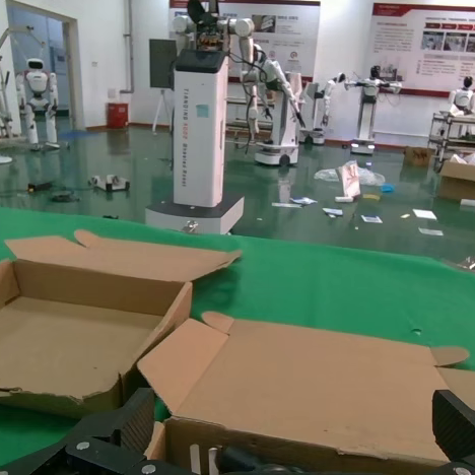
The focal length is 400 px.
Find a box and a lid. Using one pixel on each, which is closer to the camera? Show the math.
Box: pixel (45, 332), depth: about 45.7 cm
Lid: pixel (39, 249), depth: about 57.3 cm
Depths: 45.7 < 57.3
Closer: box
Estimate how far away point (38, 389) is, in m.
0.372
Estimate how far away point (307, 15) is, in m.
6.479
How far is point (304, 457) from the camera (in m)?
0.279
